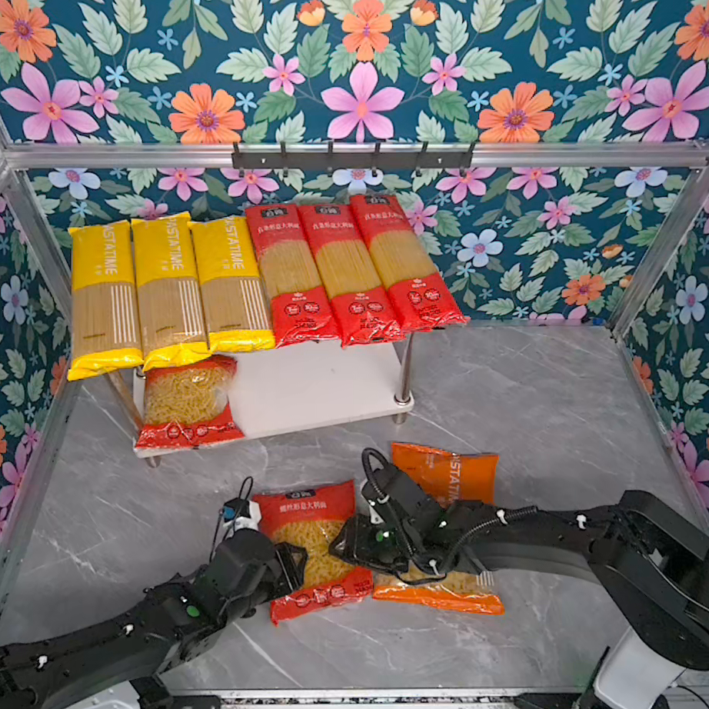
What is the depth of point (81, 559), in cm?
90.6
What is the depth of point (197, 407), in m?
0.975
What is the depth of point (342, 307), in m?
0.737
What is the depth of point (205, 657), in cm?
82.0
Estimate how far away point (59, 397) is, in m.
1.178
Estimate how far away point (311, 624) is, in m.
0.845
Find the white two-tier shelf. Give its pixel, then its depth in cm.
(278, 391), 102.4 cm
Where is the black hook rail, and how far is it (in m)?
(282, 161), 0.936 m
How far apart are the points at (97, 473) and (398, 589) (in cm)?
56.5
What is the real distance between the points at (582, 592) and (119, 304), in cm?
80.8
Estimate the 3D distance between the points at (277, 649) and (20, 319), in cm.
75.7
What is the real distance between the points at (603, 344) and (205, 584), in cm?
96.7
